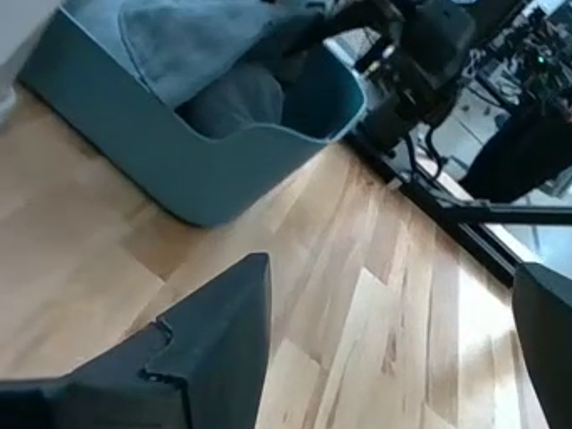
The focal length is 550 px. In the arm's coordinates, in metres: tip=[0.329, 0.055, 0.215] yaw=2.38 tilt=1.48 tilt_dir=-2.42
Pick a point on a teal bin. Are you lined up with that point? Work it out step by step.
Teal bin: at (228, 163)
Spot straight below the gripper: below the picture
Offset right in the picture ≈ -0.025 m
Offset up in the picture ≈ 0.246 m
Picture right, in the arm's axes = (cos(yaw), sin(yaw)) = (cos(2.38), sin(2.38)) = (-0.724, 0.690)
Picture up, in the arm's axes = (-sin(yaw), cos(yaw)) = (-0.690, -0.724)
Move = offset right × picture right + offset up × picture up = -0.025 × (-0.724, 0.690) + 0.246 × (-0.690, -0.724) = (-0.152, -0.195) m
Goal = tip + move = (0.329, 0.055) + (-0.152, -0.195) = (0.177, -0.140) m
Distance to move = √((-0.152)² + (-0.195)²) = 0.247 m
Lined up (within 0.02 m)? 0.247 ≥ 0.02, so no
